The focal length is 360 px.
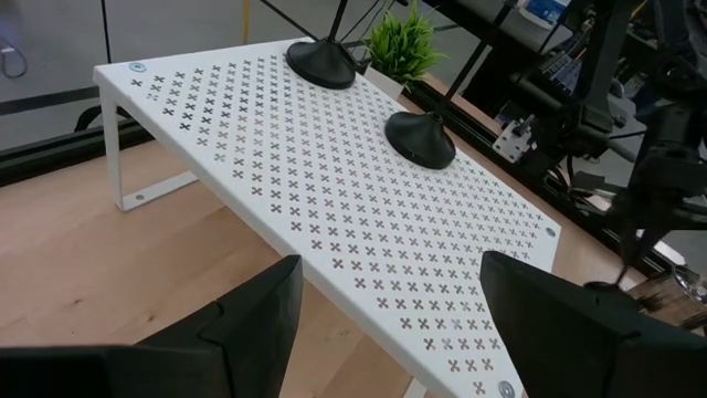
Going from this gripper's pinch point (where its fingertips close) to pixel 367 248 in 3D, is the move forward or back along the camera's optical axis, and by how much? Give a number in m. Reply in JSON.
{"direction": "forward", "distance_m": 0.105}

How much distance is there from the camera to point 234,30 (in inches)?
95.02

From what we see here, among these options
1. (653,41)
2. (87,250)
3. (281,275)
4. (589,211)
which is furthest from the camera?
(589,211)

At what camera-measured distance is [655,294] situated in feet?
1.540

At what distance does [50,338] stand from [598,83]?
752 mm

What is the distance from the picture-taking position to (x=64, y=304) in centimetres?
25.2

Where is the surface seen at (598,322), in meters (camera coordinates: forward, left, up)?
(0.062, -0.042, -0.021)

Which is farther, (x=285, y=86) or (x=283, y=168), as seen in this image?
(x=285, y=86)

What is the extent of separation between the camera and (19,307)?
0.241 metres

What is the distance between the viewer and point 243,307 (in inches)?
2.78

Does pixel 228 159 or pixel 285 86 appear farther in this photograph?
pixel 285 86

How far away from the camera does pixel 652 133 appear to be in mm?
442

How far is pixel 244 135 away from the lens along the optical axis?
0.784ft

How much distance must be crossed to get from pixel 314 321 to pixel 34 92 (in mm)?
1700

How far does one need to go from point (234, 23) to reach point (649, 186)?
267.5 centimetres

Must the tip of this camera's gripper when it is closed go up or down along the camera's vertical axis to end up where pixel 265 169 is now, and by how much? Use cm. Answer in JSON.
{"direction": "up", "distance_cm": 4.0}

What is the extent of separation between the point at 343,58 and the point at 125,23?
7.377 ft

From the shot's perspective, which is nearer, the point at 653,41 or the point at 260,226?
the point at 260,226

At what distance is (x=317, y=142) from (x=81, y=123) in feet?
4.292

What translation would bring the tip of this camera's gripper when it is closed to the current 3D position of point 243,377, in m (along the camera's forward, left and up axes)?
(-0.044, 0.031, -0.013)

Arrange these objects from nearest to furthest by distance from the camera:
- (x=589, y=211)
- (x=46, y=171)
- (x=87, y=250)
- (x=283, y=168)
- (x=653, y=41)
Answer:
(x=283, y=168), (x=87, y=250), (x=46, y=171), (x=653, y=41), (x=589, y=211)

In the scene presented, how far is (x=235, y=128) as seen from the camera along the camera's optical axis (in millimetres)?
240

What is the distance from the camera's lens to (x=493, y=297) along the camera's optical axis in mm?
98

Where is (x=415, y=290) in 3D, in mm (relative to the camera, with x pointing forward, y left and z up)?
(208, -35, -51)

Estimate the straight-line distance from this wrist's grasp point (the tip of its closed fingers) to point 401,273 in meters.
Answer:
0.106

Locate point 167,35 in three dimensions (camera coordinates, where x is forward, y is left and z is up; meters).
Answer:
(2.057, 1.097, 0.967)

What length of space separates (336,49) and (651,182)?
390mm
